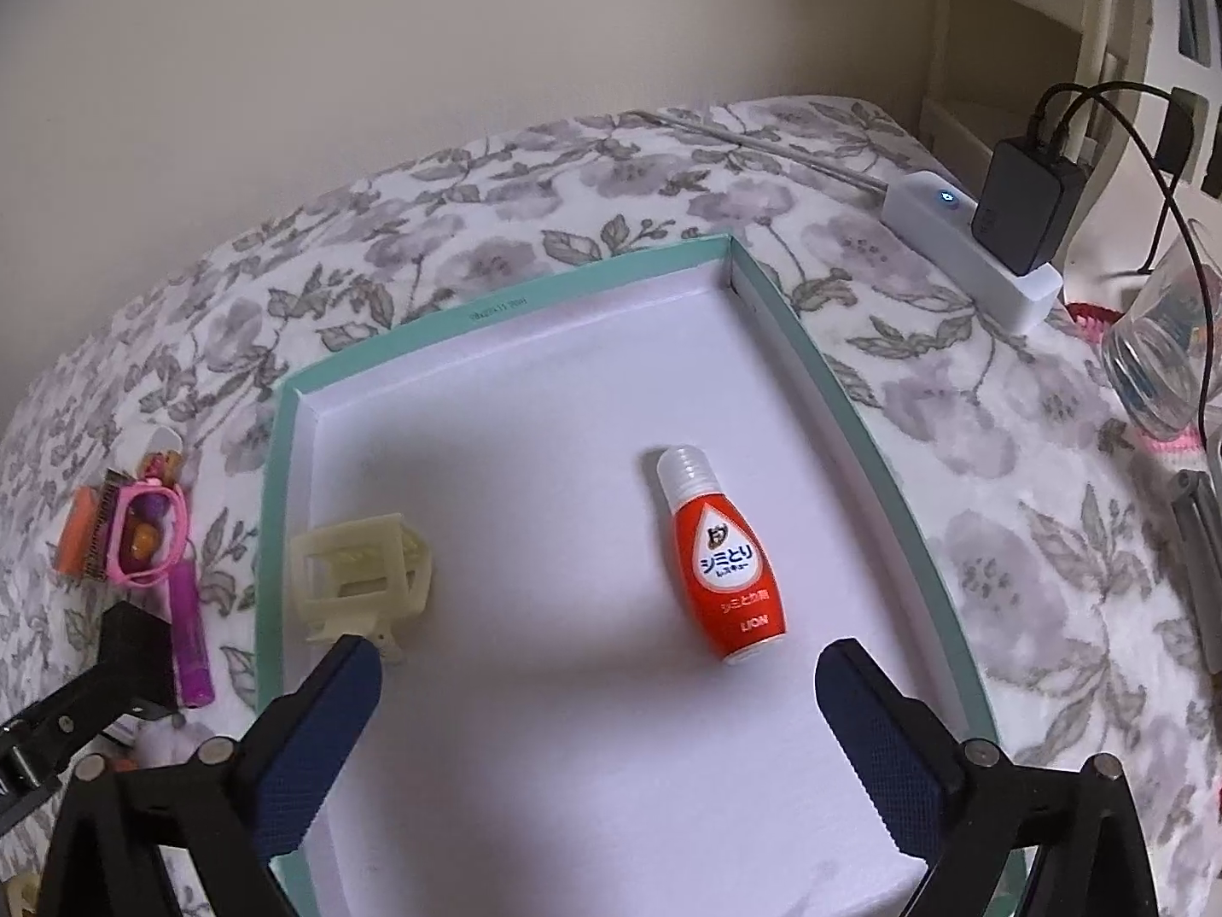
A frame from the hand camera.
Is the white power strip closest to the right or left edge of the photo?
right
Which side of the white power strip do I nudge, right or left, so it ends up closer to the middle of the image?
right
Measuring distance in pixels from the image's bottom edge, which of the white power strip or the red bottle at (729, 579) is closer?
the red bottle
